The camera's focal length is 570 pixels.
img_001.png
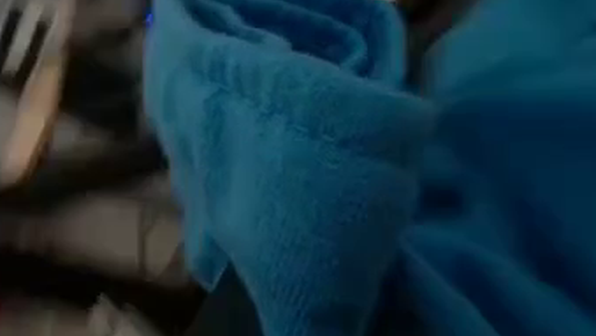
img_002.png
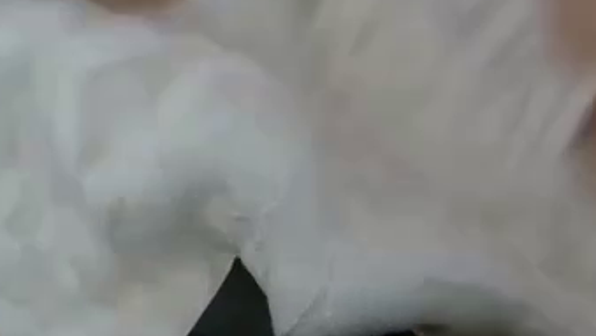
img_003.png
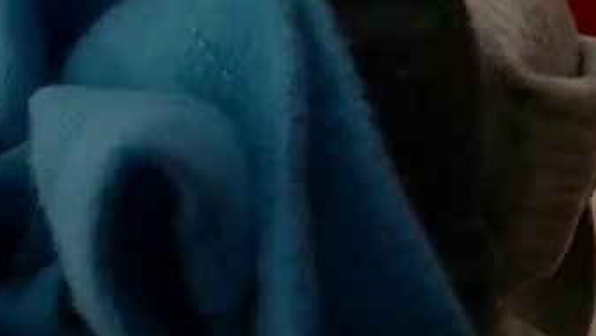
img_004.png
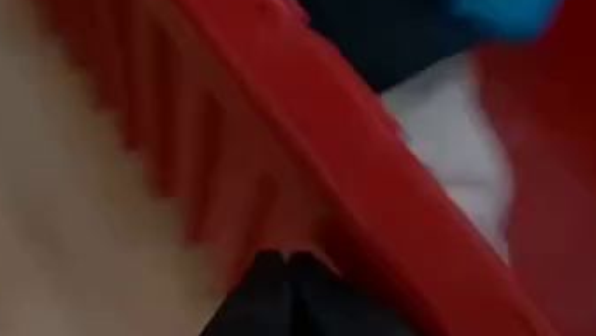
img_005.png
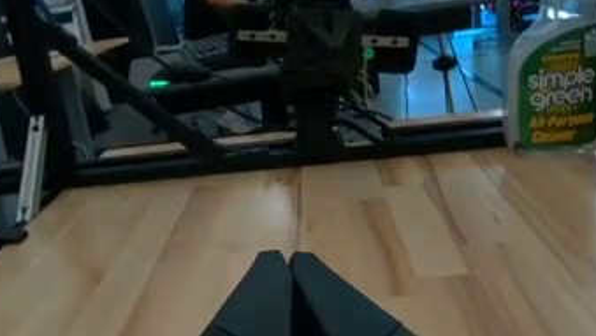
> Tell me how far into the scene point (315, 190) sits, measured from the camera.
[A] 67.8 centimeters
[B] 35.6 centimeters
[A]
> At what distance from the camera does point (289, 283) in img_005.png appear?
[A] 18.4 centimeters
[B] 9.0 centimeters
[B]
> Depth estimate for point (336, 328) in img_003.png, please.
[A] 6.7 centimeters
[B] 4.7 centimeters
[A]
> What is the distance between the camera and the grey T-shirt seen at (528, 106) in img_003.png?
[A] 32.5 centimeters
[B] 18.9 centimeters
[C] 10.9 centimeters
[C]
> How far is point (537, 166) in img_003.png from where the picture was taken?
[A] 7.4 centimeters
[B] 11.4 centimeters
[B]
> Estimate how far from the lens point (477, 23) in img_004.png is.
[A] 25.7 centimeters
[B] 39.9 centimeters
[A]
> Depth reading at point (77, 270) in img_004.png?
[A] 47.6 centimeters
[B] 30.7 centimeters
[B]
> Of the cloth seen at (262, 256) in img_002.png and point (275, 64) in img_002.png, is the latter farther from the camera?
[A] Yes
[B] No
[A]
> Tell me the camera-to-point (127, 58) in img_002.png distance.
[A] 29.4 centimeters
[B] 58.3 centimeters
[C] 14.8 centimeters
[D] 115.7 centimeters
[C]
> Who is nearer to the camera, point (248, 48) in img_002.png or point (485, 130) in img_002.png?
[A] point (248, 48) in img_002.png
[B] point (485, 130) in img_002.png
[B]
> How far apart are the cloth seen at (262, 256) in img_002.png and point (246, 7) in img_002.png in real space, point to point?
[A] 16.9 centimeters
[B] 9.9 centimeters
[A]
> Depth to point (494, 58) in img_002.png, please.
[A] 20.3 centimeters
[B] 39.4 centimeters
[A]
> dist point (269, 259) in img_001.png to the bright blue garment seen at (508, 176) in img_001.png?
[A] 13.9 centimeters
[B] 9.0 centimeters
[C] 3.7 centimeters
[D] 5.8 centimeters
[B]
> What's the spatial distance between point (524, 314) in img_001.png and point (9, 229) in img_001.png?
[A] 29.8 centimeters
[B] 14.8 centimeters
[A]
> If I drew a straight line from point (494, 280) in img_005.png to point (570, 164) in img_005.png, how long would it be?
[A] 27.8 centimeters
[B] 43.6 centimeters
[A]
